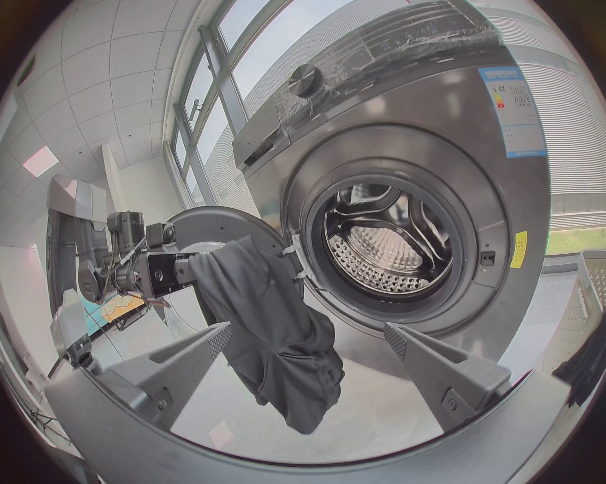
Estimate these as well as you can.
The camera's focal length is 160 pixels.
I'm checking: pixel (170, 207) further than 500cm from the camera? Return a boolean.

false

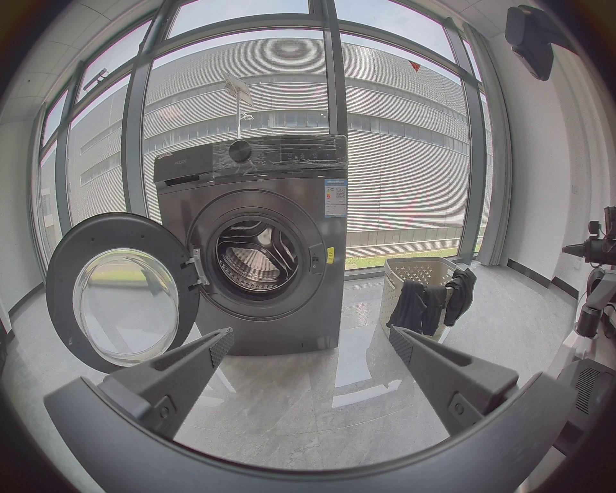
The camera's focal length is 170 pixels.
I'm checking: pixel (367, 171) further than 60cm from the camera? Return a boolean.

true

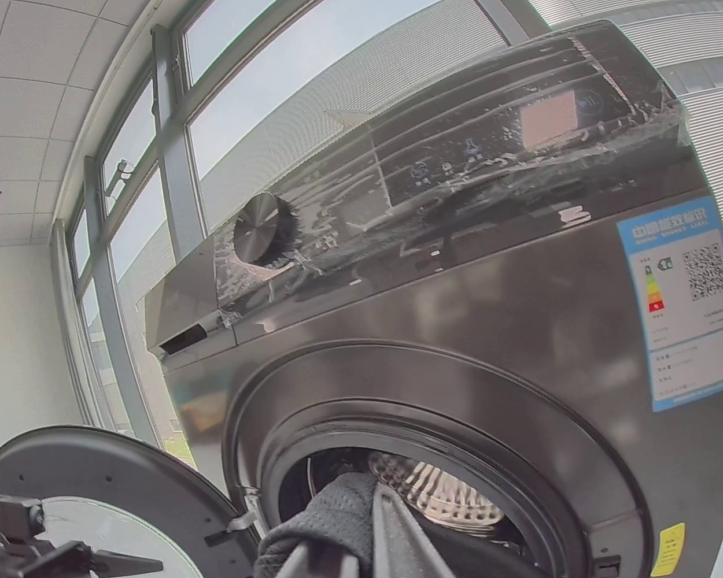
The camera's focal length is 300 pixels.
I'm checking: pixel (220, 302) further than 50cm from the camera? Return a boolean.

false

